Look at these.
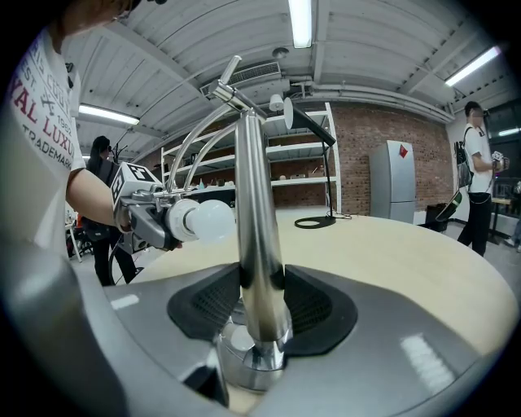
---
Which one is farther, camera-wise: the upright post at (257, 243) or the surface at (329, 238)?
The surface at (329, 238).
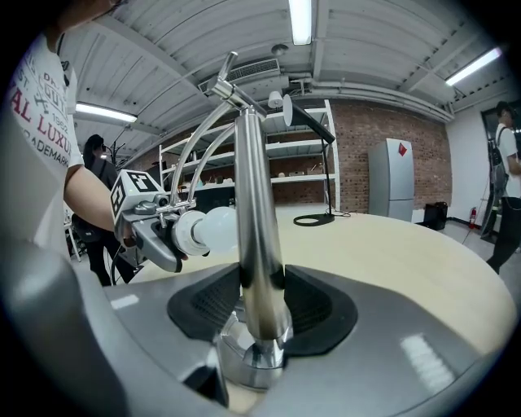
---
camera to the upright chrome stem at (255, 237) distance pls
9 cm.
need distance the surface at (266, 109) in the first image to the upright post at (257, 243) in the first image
254 cm.
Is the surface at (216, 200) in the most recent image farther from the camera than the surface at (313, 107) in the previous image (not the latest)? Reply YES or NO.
NO.
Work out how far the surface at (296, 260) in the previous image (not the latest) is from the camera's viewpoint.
28 cm.
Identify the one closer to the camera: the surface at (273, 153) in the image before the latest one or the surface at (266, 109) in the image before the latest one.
The surface at (273, 153) in the image before the latest one.
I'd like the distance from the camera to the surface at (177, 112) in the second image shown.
194 cm.
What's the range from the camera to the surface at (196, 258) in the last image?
30 cm.
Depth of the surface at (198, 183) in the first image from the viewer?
242 cm.
